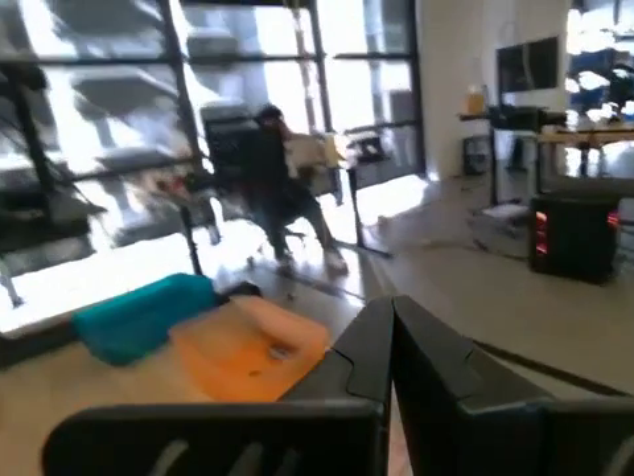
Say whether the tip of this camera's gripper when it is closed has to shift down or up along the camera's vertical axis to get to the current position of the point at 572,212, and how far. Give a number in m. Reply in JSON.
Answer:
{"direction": "up", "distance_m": 0.173}

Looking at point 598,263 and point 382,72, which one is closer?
point 598,263

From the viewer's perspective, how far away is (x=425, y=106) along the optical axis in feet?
18.26

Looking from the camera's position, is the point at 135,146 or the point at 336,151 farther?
the point at 135,146

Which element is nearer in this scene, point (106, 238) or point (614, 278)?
point (614, 278)

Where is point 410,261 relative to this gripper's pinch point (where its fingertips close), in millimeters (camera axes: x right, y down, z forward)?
(703, 160, 3159)

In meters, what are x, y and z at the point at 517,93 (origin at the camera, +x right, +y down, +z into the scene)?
(1.633, -1.181, 3.355)

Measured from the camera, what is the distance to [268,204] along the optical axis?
3.39 metres

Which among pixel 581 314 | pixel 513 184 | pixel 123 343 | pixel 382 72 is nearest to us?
pixel 123 343

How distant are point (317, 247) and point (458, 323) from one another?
1.78 m

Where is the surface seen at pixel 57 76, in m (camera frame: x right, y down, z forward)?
(-1.965, -1.231, 3.420)

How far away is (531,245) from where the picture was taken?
270.7cm

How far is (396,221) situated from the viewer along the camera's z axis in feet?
14.39

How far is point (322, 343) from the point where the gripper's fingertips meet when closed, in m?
0.41

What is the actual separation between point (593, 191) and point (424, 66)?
3.58 metres

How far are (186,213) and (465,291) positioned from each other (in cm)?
185.8

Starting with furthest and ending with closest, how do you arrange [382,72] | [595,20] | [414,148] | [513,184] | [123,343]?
[414,148] → [382,72] → [513,184] → [595,20] → [123,343]

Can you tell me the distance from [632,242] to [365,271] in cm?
195.6

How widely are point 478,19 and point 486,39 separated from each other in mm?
272

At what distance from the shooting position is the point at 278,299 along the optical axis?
9.677 feet

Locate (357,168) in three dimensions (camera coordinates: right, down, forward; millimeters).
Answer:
(313, -527, 3255)

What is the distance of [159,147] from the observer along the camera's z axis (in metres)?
3.88

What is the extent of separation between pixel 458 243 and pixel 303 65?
2568 mm

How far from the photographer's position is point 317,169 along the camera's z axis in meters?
2.98

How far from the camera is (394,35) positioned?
5186 millimetres

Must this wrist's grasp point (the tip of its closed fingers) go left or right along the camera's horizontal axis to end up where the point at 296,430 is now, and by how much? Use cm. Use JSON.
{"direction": "left", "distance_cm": 2.2}

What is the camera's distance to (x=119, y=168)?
3.73 meters
